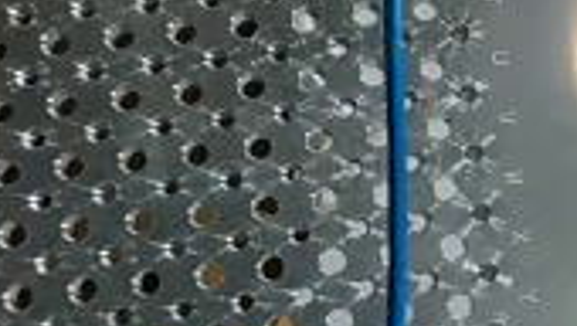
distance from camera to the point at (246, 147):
13.3 inches
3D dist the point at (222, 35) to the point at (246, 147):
1.5 inches
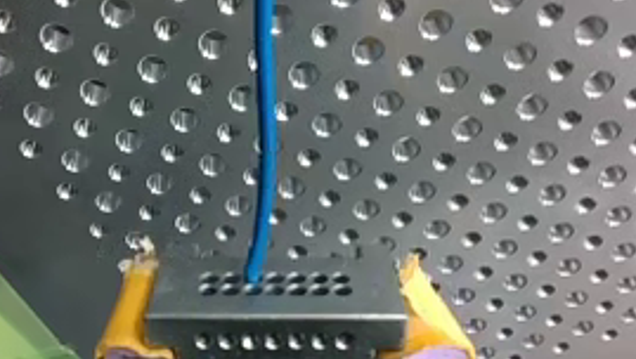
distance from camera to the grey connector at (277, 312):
4.4 inches
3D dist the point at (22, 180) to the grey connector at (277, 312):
5.9 inches
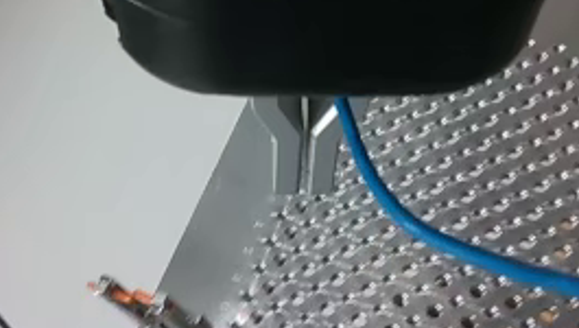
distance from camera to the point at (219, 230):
17.9 inches
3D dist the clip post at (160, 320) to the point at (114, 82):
46.8 inches
